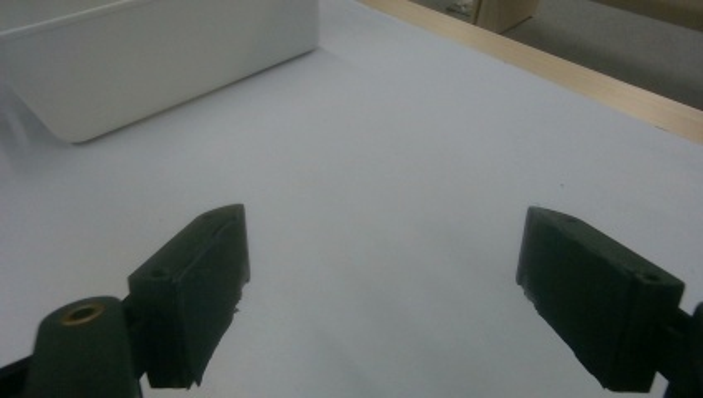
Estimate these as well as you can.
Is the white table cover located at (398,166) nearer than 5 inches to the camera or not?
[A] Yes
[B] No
[B]
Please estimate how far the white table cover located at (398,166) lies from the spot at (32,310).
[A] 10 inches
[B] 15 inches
[A]
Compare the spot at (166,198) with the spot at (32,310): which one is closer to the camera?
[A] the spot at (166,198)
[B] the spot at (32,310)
[B]
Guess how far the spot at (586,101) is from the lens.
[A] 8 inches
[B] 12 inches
[B]
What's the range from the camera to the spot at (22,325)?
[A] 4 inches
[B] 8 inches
[B]
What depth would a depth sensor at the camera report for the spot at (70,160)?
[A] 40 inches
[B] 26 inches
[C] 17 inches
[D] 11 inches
[D]
